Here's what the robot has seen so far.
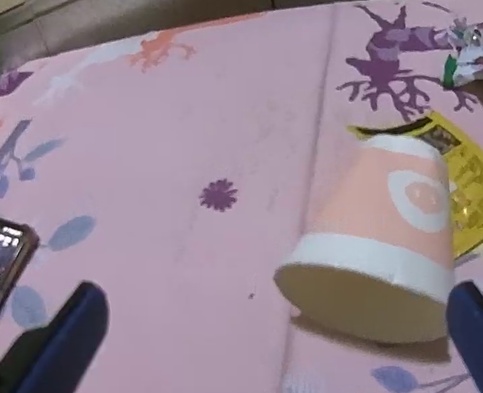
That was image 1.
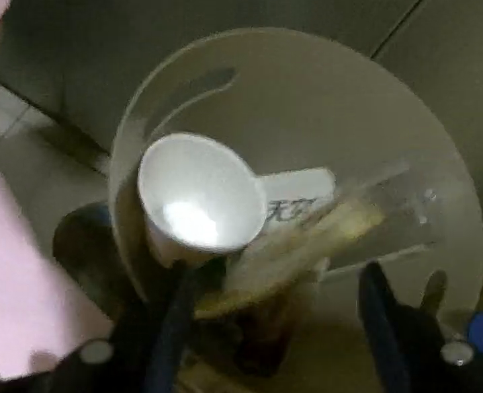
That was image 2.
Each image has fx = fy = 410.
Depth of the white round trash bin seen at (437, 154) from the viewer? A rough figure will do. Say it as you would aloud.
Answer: Twenty-five centimetres
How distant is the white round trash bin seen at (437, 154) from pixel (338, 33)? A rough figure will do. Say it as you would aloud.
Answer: Seventeen centimetres
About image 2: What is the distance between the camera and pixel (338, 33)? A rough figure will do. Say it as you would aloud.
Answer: Thirty-five centimetres
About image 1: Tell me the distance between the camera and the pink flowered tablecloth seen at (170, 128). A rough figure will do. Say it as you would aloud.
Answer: Thirty-three centimetres
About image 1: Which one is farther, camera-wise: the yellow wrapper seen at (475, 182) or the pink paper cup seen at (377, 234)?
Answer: The yellow wrapper
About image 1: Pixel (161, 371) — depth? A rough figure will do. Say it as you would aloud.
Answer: Twenty centimetres
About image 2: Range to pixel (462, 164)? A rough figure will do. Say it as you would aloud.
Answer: Twenty-four centimetres
